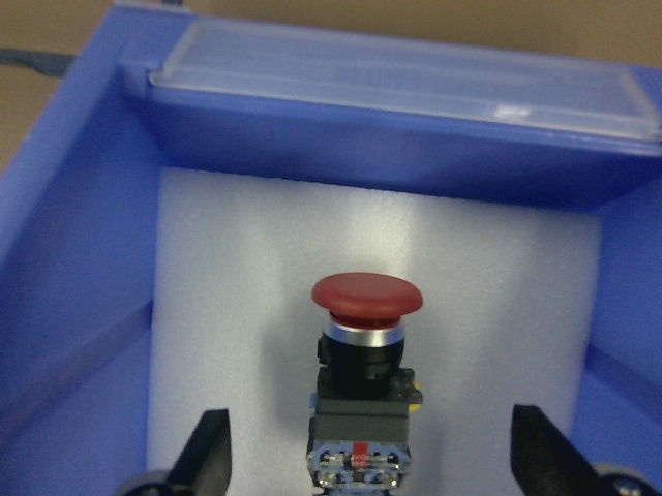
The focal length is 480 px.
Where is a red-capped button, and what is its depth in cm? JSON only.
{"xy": [362, 299], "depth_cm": 16.2}
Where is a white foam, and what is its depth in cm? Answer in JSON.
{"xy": [504, 274], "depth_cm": 19.1}
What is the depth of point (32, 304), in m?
0.115
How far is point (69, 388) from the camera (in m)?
0.136
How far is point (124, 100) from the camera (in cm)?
14.6
